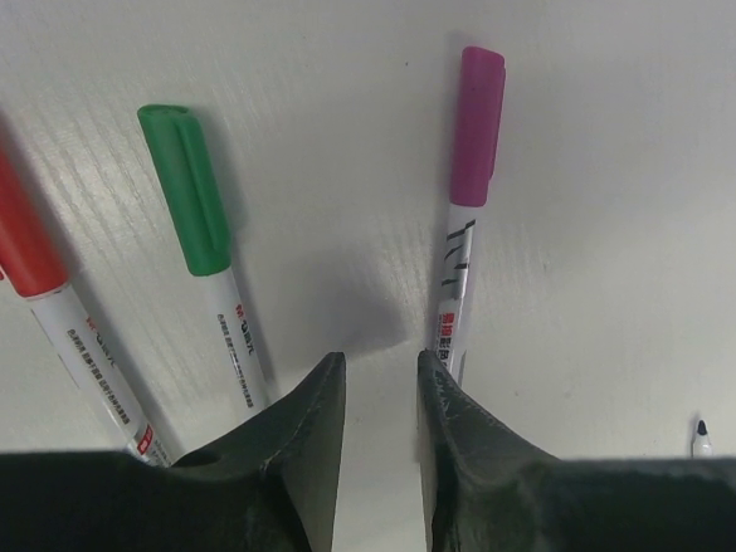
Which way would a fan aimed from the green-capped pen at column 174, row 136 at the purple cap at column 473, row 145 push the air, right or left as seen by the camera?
right
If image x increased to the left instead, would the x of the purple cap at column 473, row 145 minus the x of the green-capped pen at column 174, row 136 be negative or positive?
negative
